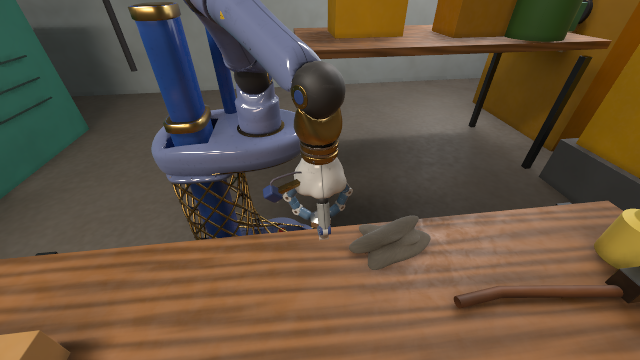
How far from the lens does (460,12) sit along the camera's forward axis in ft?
5.656

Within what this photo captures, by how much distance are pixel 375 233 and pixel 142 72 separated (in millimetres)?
4395

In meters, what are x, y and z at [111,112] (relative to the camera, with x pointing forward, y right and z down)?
(3.370, -2.630, -0.852)

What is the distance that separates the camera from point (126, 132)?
114.99 inches

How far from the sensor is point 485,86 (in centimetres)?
269.5

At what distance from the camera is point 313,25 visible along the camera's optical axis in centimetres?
368.9

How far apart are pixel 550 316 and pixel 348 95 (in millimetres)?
3596

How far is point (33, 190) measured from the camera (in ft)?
6.947

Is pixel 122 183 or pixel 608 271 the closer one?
pixel 608 271

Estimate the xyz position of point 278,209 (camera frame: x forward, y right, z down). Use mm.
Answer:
(1924, -299, 213)

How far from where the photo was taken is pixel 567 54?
2.322 meters

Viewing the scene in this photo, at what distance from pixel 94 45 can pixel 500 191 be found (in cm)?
496.2

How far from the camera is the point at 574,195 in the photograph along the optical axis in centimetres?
194.7

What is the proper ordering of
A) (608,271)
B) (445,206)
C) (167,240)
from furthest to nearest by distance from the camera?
(445,206) > (167,240) > (608,271)

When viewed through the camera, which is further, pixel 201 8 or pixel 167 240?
pixel 167 240

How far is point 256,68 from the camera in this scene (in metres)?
0.723

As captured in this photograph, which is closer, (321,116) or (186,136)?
(321,116)

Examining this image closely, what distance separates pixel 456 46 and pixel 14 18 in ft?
11.487

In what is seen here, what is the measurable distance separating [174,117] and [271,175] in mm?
1473

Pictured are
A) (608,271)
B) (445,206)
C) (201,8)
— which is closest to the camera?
(201,8)

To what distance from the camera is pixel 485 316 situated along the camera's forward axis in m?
0.535

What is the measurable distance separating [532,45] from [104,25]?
4.567 metres

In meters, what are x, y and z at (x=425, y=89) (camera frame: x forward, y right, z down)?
(3.998, 1.579, -1.355)
